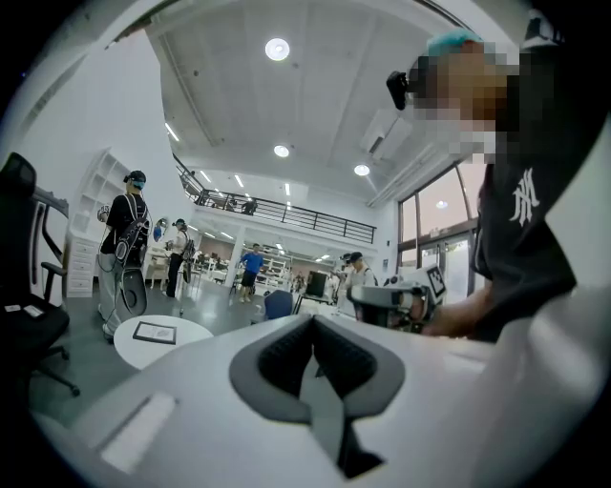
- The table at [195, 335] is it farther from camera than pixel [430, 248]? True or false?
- False.
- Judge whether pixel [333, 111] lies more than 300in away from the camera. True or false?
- False.
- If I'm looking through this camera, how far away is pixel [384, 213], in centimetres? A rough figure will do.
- 513cm.
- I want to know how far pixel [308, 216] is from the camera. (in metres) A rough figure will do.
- 5.58m.
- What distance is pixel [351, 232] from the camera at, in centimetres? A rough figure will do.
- 559cm.
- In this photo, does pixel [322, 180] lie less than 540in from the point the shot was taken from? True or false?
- True.
